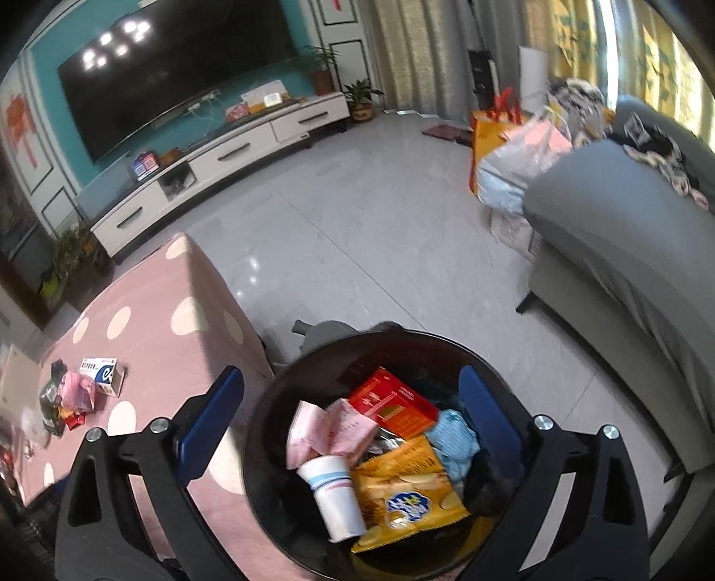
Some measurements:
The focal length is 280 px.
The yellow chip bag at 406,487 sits 0.199 m from the camera.
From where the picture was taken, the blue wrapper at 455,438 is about 0.242 m away.
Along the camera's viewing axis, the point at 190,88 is 1.222 m out.
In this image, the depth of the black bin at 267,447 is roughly 0.206 m.
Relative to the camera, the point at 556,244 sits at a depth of 0.396 m.
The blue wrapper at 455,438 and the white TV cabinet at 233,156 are 1.840 m apart.
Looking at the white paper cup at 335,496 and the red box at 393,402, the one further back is the red box.
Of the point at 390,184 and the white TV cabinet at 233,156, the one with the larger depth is the white TV cabinet at 233,156.
